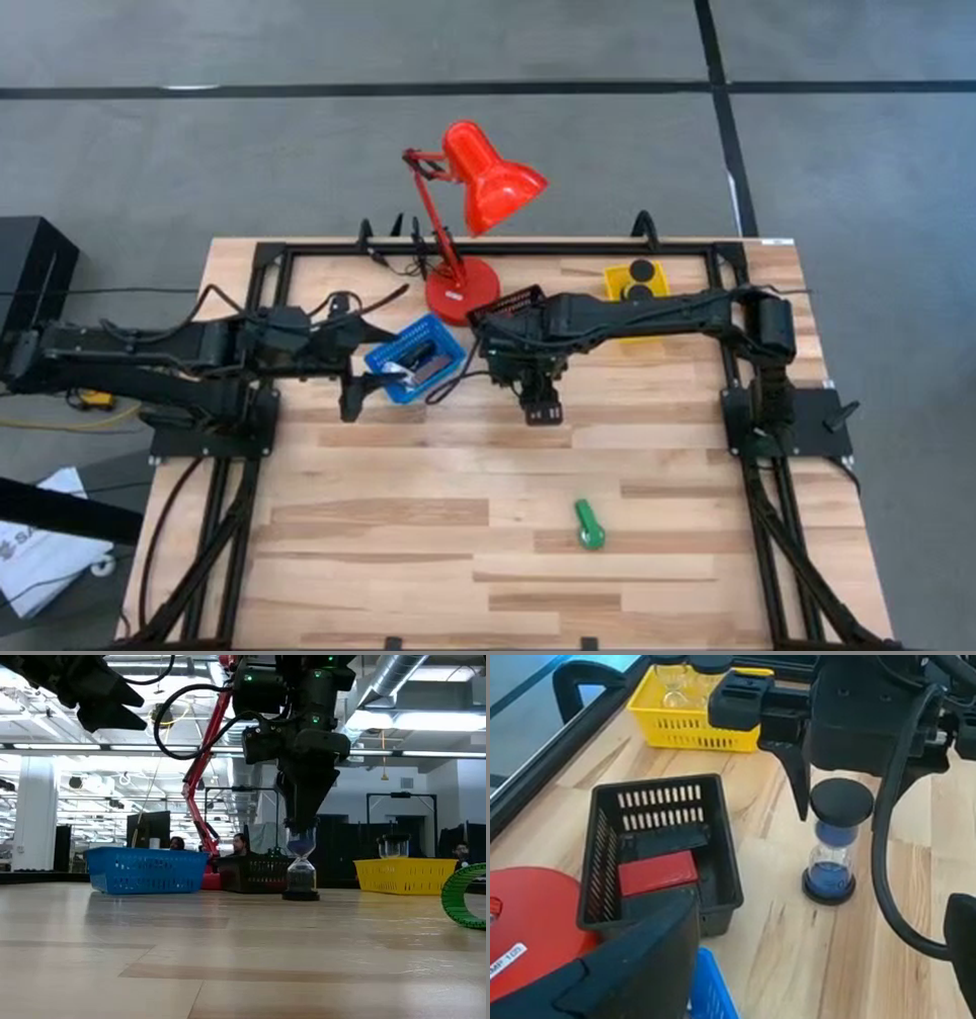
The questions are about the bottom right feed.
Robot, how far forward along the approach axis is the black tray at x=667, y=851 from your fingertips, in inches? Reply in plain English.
The fingertips would draw level with the black tray at x=667, y=851 after a forward move of 11.2 in.
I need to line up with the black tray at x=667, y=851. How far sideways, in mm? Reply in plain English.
Seen from the wrist camera, the black tray at x=667, y=851 is offset from the fingertips by 113 mm to the left.
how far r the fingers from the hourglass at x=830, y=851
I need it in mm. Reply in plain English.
Measured from the fingertips, the hourglass at x=830, y=851 is 245 mm away.
